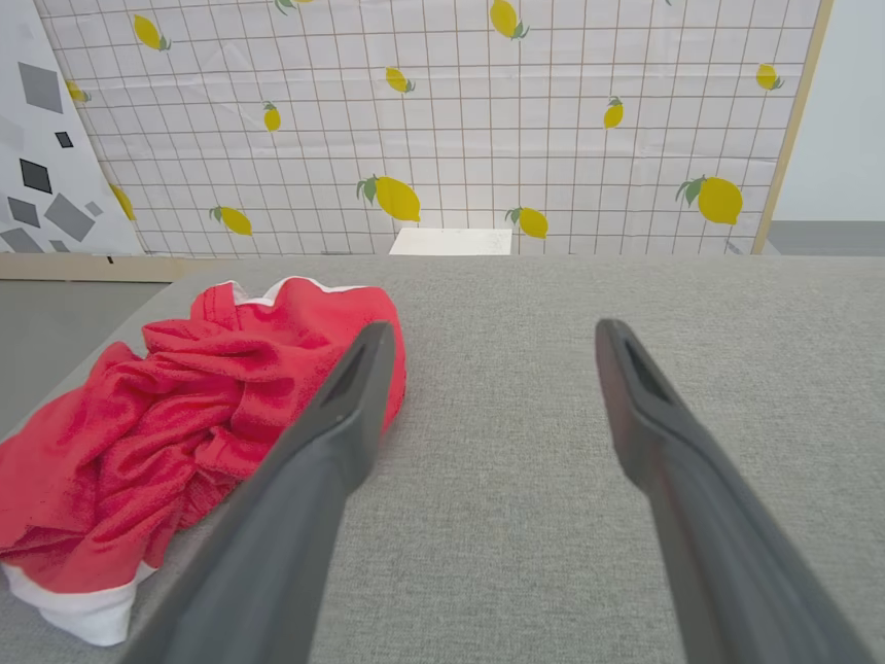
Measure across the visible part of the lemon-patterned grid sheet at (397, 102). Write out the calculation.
Actual size ~ 125.3 cm
Opposite edges: (76, 102), (792, 102)
Size in pixels = 792 - 76 = 716 px
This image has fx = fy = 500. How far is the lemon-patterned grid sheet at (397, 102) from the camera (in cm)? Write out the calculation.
Depth = focal length * actual size / size in pixels = 500 * 125.3 / 716 = 87.5 cm
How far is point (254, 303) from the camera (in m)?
0.323
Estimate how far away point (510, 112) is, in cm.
85.3
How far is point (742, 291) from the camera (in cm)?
38.2
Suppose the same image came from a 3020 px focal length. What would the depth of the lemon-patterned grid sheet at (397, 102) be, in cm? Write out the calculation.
Depth = focal length * actual size / size in pixels = 3020 * 125.3 / 716 = 528.5 cm
